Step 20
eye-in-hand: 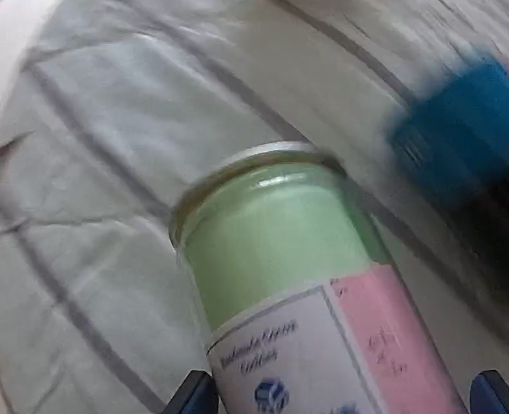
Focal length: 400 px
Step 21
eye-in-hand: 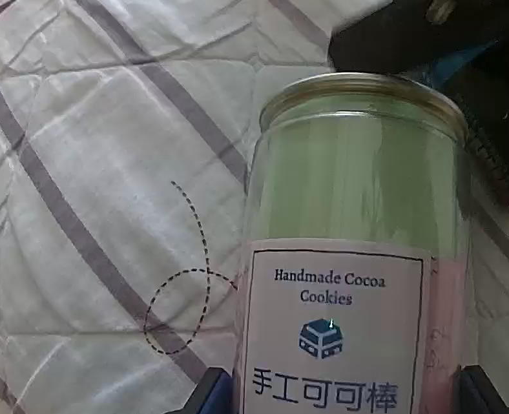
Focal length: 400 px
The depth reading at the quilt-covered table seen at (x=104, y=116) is 15 cm.
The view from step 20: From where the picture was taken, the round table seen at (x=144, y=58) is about 20 cm away.
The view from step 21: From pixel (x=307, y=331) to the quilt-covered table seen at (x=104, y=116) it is 12 cm.
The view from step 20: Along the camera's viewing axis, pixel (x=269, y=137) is 18 cm out.
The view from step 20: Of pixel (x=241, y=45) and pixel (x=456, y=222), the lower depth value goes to pixel (x=456, y=222).
